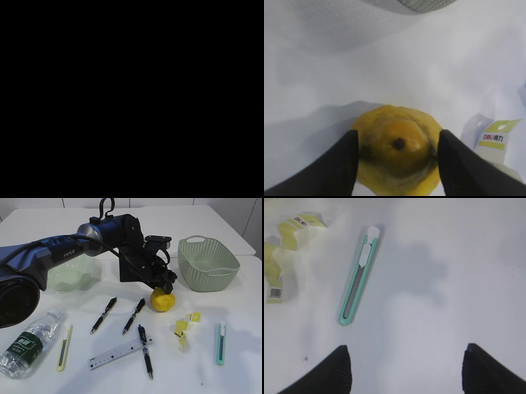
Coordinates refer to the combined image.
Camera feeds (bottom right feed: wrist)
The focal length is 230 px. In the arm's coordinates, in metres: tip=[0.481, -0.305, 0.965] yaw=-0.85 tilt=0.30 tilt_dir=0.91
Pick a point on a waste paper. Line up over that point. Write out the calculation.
Waste paper: pixel (272, 270)
Where the gripper would land: (410, 305)
Offset right in the image ≈ -0.163 m
Offset up in the image ≈ 0.043 m
Image right, in the arm's axes = (cos(yaw), sin(yaw)) = (cos(-0.85), sin(-0.85)) = (0.660, -0.751)
Image up, in the arm's axes = (-sin(yaw), cos(yaw)) = (0.751, 0.660)
Move = offset right × image right + offset up × image up = -0.163 × (0.660, -0.751) + 0.043 × (0.751, 0.660) = (-0.075, 0.151) m
New position = tip + move = (0.481, -0.305) + (-0.075, 0.151) = (0.406, -0.154) m
Length of the move = √((-0.075)² + 0.151²) = 0.169 m
Already lined up (within 0.02 m)? 0.169 ≥ 0.02, so no
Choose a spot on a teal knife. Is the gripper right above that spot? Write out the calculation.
Teal knife: pixel (359, 283)
Where the gripper would land: (410, 305)
Offset right in the image ≈ -0.063 m
Offset up in the image ≈ 0.029 m
Image right, in the arm's axes = (cos(yaw), sin(yaw)) = (cos(-0.85), sin(-0.85)) = (0.660, -0.751)
Image up, in the arm's axes = (-sin(yaw), cos(yaw)) = (0.751, 0.660)
Move = offset right × image right + offset up × image up = -0.063 × (0.660, -0.751) + 0.029 × (0.751, 0.660) = (-0.020, 0.066) m
New position = tip + move = (0.481, -0.305) + (-0.020, 0.066) = (0.461, -0.239) m
Length of the move = √((-0.020)² + 0.066²) = 0.069 m
Lined up (within 0.02 m)? 0.069 ≥ 0.02, so no
